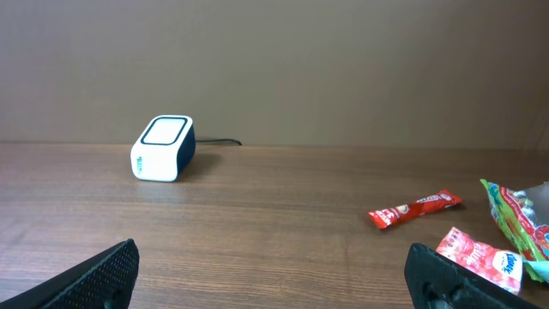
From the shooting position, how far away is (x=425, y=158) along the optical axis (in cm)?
56.9

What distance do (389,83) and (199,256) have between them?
1.552ft

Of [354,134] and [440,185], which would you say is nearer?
[440,185]

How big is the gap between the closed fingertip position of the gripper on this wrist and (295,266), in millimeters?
250

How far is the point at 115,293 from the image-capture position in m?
0.082

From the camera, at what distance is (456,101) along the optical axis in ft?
1.843

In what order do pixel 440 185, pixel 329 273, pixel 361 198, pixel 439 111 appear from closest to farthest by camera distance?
1. pixel 329 273
2. pixel 361 198
3. pixel 440 185
4. pixel 439 111

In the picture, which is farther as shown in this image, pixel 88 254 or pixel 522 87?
pixel 522 87

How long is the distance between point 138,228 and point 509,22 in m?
0.707

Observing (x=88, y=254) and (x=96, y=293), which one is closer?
(x=96, y=293)

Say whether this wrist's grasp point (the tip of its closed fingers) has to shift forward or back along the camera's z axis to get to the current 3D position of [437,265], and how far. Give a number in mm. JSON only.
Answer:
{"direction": "back", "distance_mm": 18}

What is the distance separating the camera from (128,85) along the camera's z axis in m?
0.611

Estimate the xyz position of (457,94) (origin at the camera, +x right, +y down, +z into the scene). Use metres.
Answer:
(0.374, -0.118, 0.556)

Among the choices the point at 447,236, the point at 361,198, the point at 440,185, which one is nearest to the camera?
the point at 447,236

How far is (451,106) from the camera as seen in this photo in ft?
1.858

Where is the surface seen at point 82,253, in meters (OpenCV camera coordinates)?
(-0.240, 0.127, 0.350)

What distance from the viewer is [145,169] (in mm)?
500

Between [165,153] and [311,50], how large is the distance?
337mm

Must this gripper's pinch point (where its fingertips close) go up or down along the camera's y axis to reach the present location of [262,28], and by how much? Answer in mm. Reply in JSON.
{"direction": "up", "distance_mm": 275}

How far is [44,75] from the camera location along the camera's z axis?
2.029 ft

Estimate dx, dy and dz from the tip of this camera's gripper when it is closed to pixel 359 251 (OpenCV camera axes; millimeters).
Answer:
(108, 86, 246)

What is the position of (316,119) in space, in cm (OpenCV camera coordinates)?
(9.6, -7.3, 60.7)

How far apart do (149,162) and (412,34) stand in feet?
1.752

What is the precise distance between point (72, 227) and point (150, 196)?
0.371 ft

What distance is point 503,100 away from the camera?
0.553m

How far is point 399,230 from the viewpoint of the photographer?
375 mm

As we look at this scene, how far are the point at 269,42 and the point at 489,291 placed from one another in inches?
21.44
